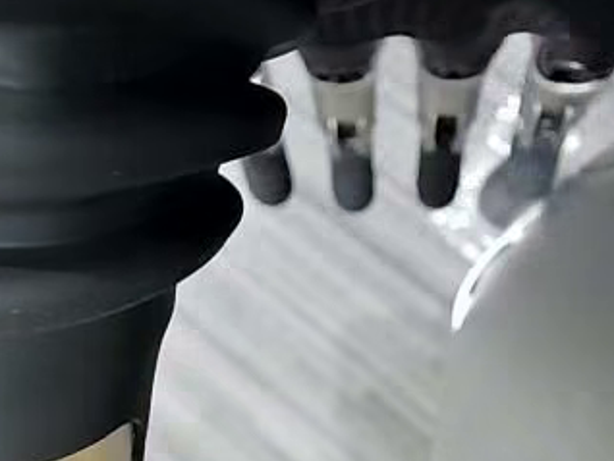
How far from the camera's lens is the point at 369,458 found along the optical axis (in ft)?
1.99

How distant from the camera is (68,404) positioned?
0.07 metres

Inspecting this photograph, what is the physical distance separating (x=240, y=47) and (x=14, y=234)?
0.03 meters

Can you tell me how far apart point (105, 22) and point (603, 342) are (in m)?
0.13

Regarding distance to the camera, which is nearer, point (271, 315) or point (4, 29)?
point (4, 29)

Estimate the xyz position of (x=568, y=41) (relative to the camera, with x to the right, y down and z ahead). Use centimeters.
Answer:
(4.8, -3.4, 10.4)

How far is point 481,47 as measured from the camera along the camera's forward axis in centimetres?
10.7

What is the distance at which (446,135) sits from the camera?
15.3 centimetres

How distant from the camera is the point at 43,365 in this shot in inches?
2.65

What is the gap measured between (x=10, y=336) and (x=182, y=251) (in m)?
0.02

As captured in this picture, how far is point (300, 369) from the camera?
2.024ft

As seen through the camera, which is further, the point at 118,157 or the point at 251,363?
the point at 251,363

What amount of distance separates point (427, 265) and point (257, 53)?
1.725ft

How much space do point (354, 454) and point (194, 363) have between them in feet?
0.66

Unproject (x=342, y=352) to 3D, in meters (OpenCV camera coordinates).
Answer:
(0.038, 0.128, 0.602)

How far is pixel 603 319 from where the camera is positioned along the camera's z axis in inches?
5.60

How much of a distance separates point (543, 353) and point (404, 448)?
1.584 feet

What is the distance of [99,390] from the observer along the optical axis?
0.238ft

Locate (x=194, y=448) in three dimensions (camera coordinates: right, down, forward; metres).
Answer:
(-0.126, 0.247, 0.662)

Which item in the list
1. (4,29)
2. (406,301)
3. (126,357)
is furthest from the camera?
(406,301)

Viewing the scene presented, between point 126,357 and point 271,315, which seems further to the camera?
point 271,315

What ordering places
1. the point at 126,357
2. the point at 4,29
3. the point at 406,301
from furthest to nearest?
the point at 406,301, the point at 126,357, the point at 4,29

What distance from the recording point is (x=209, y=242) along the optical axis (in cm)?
7.1
